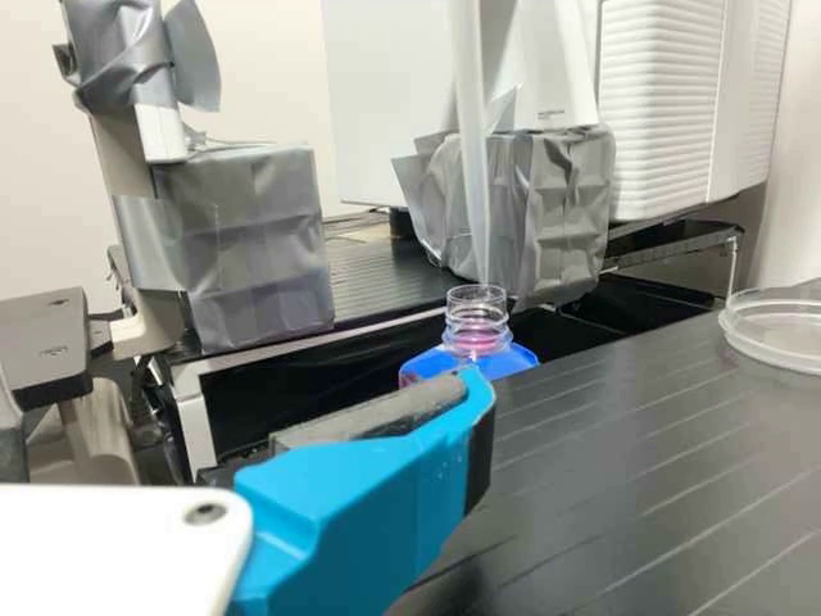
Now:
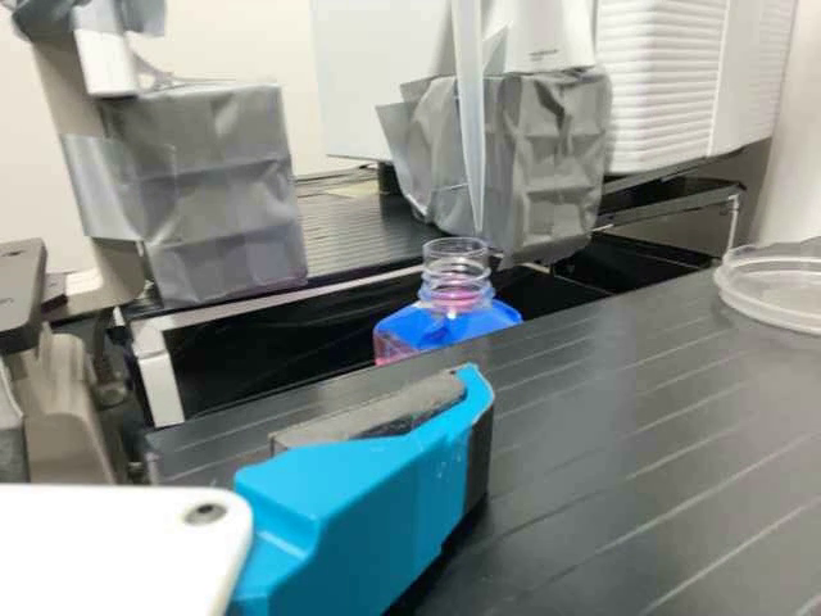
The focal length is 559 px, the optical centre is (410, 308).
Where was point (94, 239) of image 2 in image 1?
[140, 290]
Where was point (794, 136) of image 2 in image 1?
[789, 180]
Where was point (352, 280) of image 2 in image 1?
[374, 323]
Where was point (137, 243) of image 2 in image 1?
[180, 293]
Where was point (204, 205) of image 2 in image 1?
[242, 258]
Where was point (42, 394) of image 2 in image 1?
[88, 437]
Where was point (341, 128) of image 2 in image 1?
[356, 177]
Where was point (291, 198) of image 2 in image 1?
[320, 249]
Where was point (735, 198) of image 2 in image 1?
[734, 239]
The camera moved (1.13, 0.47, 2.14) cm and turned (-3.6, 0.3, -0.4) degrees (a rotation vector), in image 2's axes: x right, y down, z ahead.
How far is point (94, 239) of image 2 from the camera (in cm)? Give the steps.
In image 1: (140, 290)
Lens distortion: small
Corrected for the turn = (140, 290) rotated by (3.6, -0.3, 0.4) degrees = (136, 253)
Shift in x = 136 - 94 = 42 px
Pixels from centre = 136 - 410 = -274 px
Depth = (focal length * move right - pixels from centre * move ahead) / shift = (559 * 1.13 - (-274) * 2.14) / 42 = (631.67 - (-586.36)) / 42 = 1218.03 / 42 = 29.0 cm
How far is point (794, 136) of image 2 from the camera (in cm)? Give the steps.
In image 1: (789, 180)
Lens distortion: small
Corrected for the turn = (789, 180) rotated by (3.6, -0.3, 0.4) degrees = (792, 146)
Shift in y = 146 - 136 = 10 px
Pixels from centre = 146 - 308 = -162 px
Depth = (focal length * move down - pixels from centre * move ahead) / shift = (559 * 0.47 - (-162) * 2.14) / 10 = (262.73 - (-346.68)) / 10 = 609.41 / 10 = 60.9 cm
